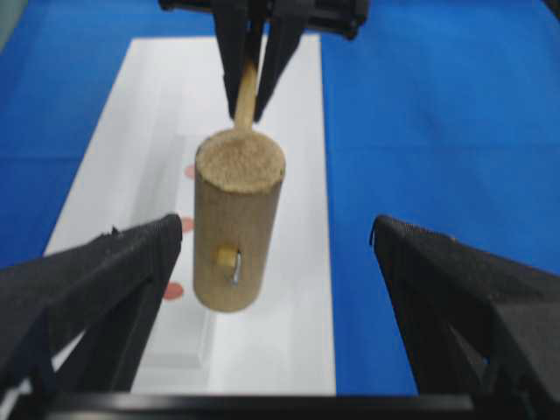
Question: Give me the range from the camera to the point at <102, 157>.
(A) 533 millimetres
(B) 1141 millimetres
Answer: A

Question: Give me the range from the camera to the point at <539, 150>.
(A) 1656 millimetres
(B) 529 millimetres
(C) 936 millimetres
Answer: B

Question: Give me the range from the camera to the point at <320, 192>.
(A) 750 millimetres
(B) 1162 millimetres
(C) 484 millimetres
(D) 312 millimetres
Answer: C

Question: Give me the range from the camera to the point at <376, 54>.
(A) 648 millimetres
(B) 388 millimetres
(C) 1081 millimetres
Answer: A

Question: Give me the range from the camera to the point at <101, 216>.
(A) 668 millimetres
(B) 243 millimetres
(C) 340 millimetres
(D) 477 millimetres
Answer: D

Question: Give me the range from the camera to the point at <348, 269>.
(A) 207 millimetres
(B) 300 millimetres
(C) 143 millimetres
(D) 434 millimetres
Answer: D

